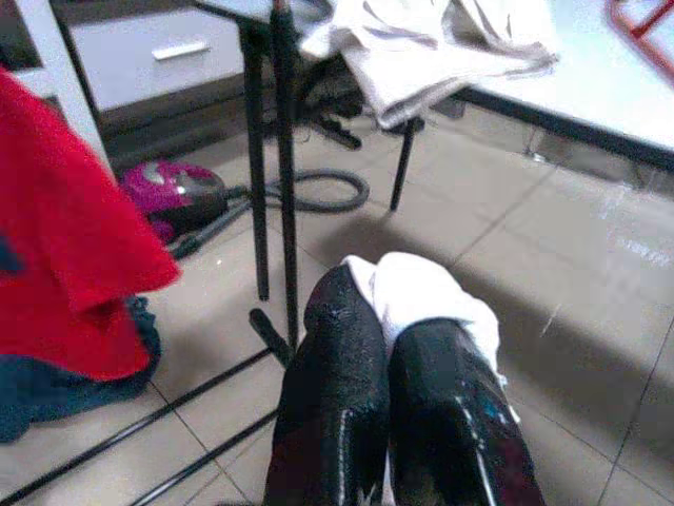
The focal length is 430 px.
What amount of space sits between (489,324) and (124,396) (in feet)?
3.21

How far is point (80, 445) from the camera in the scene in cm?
83.1

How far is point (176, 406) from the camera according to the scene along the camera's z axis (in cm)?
88.1

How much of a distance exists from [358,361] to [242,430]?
34.68 inches

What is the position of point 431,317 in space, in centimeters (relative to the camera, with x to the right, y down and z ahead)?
(1.5, 1.0, 7.2)

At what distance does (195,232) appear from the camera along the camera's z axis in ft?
4.28

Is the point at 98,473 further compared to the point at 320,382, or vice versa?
the point at 98,473

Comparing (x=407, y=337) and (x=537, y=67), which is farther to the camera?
(x=537, y=67)

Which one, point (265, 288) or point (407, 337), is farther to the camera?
point (265, 288)

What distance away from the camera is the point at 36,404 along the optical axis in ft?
2.78

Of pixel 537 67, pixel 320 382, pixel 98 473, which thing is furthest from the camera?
pixel 98 473

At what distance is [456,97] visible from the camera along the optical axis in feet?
1.56

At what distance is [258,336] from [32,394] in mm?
457

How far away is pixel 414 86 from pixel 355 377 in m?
0.46

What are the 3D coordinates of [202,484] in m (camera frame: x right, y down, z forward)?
(-0.249, 0.408, 0.787)

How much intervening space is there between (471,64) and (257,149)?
343 millimetres

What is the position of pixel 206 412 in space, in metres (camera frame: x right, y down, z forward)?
(-0.271, 0.311, 0.883)

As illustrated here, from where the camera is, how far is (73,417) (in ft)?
2.85

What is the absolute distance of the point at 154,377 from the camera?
0.94m

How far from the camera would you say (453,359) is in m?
0.06

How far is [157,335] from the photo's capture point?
0.99 metres

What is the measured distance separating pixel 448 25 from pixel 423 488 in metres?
0.60

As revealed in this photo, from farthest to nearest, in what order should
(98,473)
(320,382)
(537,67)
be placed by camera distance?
(98,473) > (537,67) > (320,382)
